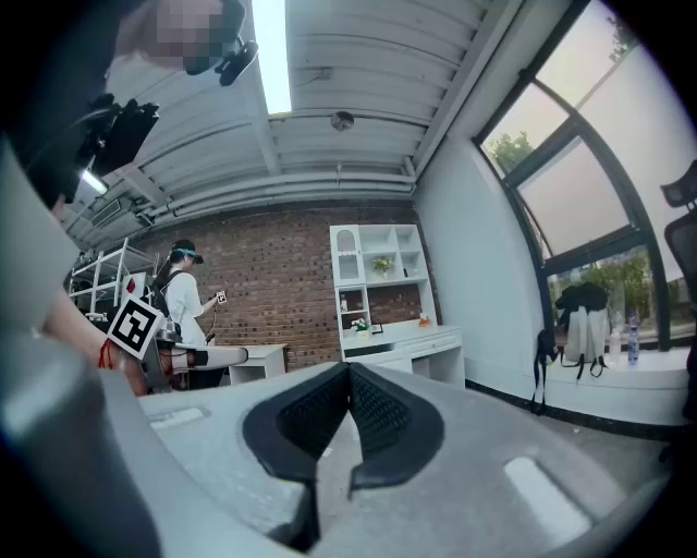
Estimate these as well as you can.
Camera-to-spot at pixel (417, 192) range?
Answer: 215 centimeters
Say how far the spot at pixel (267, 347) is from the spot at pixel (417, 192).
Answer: 275 centimeters
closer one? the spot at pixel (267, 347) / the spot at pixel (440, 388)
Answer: the spot at pixel (440, 388)
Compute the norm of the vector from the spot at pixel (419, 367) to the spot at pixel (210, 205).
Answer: 327 centimeters
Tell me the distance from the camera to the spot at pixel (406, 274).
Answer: 188 centimeters
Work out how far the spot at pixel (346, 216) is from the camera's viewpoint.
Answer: 210 centimeters
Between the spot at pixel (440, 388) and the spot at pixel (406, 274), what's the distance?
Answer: 192 centimeters
